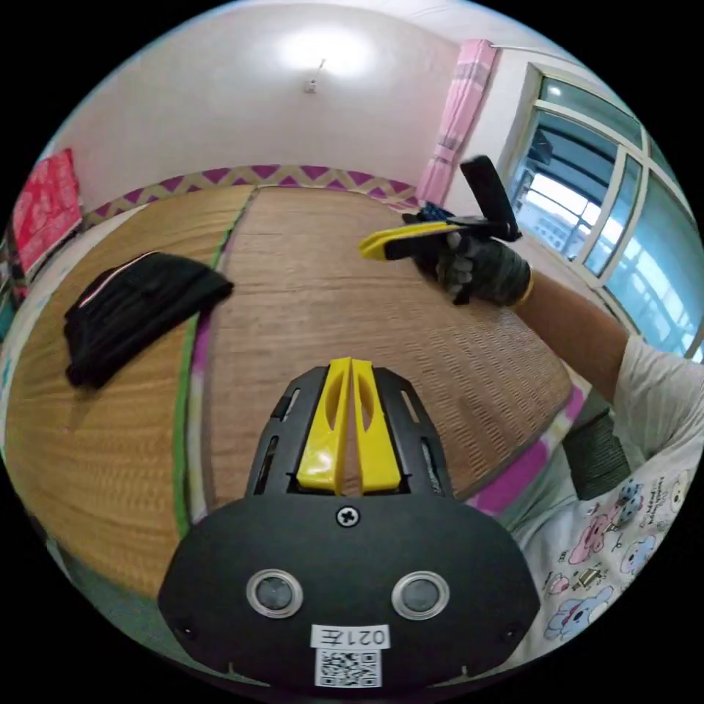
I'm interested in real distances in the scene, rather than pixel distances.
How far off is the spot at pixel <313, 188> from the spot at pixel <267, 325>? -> Estimated: 169.8 cm.
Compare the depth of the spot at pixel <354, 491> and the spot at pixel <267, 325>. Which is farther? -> The spot at pixel <267, 325> sits farther back.
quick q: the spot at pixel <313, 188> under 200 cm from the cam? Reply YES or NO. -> YES
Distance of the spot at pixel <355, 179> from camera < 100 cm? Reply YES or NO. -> NO
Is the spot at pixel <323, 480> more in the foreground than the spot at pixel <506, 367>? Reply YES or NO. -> YES
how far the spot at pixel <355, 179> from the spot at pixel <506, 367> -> ~196.8 cm
